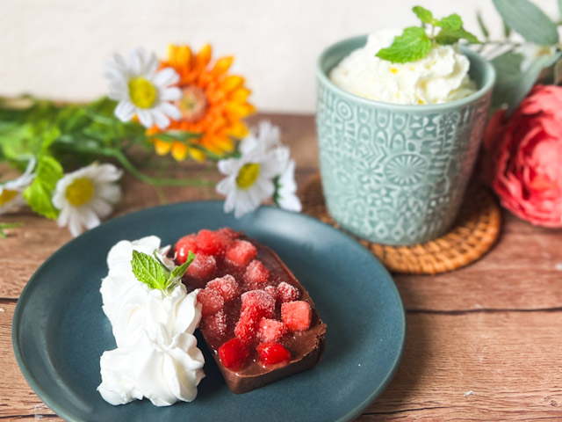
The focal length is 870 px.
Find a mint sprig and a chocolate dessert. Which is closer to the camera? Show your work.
Mint sprig: pixel (424, 40), depth ≈ 39.6 cm
Chocolate dessert: pixel (251, 309), depth ≈ 35.6 cm
Compare the depths: 35.6 < 39.6
Closer to the camera: chocolate dessert
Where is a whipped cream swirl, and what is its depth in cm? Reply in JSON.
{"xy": [148, 333], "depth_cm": 34.5}
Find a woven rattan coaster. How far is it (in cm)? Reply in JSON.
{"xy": [435, 251], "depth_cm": 44.2}
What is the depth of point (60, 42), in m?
0.556
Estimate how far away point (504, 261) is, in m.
0.443
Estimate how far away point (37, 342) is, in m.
0.358
